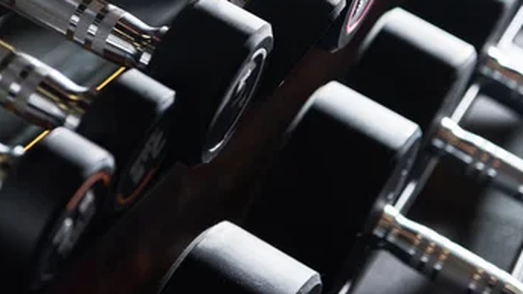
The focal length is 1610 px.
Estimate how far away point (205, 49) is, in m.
0.960
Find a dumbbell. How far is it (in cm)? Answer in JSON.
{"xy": [69, 3], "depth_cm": 101.0}
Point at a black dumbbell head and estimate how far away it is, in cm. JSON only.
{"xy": [211, 72], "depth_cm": 95.6}
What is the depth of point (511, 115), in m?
1.361
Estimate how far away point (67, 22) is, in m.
1.011
